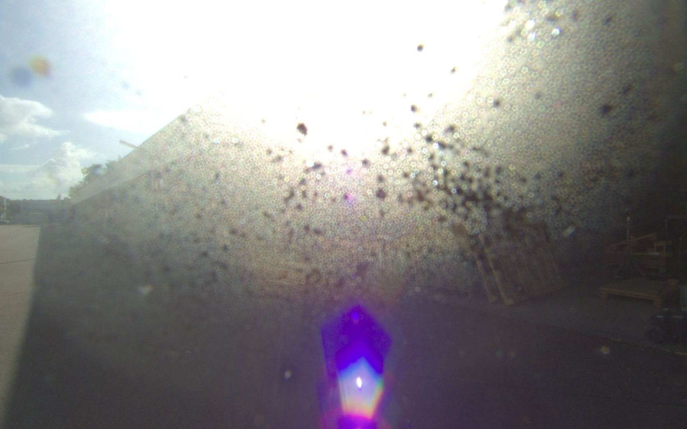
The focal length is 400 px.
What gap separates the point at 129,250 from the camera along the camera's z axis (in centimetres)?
1717

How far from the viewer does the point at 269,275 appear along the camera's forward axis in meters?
9.30

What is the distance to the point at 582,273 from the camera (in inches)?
308

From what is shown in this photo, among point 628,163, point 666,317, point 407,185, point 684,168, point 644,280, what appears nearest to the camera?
point 666,317

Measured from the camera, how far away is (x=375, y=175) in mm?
10382

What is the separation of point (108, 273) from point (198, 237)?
11005 millimetres

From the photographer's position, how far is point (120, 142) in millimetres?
22131

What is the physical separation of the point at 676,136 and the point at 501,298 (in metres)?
14.4

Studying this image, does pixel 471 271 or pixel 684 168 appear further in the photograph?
pixel 684 168

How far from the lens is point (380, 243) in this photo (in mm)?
8302

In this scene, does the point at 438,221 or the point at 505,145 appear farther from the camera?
the point at 505,145

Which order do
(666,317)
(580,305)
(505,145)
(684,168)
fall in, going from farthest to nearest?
(505,145), (684,168), (580,305), (666,317)

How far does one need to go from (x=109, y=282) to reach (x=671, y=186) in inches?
749

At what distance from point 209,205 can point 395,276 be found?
655 inches

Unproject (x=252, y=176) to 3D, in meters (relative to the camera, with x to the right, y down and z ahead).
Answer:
(-8.02, -3.24, 35.76)

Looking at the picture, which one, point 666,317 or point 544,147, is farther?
point 544,147

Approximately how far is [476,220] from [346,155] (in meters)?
18.1

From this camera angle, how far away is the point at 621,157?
16.8 m

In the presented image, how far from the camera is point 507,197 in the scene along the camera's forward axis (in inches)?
430

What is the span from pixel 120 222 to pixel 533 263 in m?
43.5

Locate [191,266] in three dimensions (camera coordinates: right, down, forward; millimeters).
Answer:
(-4283, 1414, 11386)

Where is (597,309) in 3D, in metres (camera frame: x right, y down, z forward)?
(3.52, 1.27, 5.52)

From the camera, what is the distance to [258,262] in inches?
361
